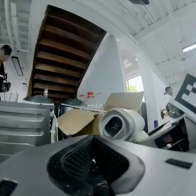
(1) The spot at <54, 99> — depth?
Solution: 2.31 m.
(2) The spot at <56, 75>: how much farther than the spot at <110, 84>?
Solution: 0.49 m.
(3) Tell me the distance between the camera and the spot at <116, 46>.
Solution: 1.44 m.
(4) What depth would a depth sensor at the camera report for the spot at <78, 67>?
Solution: 1.96 m.
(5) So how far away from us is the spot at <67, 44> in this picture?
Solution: 1.52 m.
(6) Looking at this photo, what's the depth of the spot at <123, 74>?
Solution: 1.35 m.
